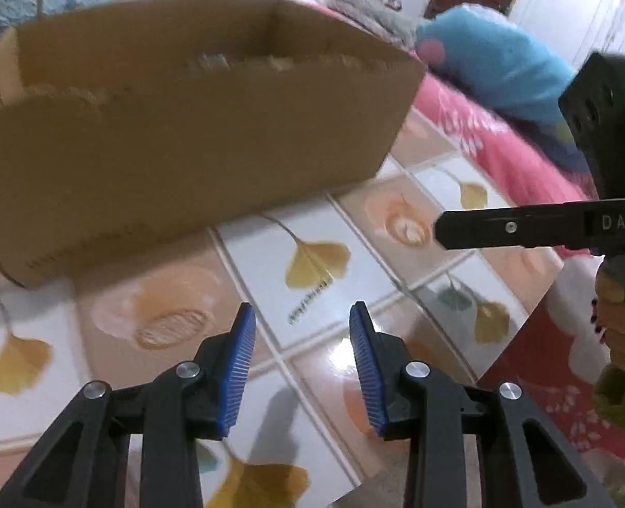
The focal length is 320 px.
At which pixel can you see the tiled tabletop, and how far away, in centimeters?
[317,261], 20.1 centimeters

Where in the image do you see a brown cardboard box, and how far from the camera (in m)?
(178, 133), 0.124 m

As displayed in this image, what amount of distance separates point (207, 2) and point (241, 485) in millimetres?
388

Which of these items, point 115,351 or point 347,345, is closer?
point 115,351

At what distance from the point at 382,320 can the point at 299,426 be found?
3.21 inches

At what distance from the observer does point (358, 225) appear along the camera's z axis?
0.23 metres

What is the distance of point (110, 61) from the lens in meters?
0.22

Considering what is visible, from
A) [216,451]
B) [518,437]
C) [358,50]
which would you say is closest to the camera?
[518,437]

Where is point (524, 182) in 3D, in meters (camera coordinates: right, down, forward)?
(0.279, -0.089, 0.339)

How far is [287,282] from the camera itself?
18.6 centimetres

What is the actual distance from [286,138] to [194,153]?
5.5 cm

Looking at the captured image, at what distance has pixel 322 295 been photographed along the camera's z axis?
187 mm

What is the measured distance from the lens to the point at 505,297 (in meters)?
0.23

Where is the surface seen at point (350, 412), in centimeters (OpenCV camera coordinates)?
(2.0, 8.1, 14.6)

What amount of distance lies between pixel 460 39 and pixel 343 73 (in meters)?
0.45

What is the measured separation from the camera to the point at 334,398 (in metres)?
0.15

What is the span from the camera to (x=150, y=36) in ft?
0.75

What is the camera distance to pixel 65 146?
0.301ft

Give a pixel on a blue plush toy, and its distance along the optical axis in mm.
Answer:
(497,61), 397 mm

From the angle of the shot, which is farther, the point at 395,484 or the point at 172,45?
the point at 172,45
